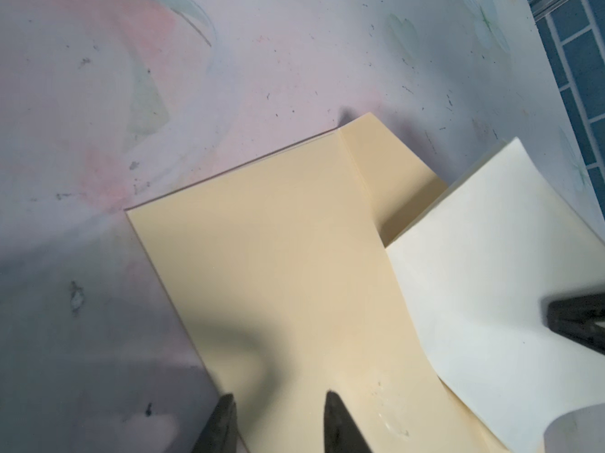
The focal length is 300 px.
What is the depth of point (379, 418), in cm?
12.9
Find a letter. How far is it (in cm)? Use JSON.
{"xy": [490, 286], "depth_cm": 14.9}
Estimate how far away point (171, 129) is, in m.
0.11
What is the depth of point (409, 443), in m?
0.13
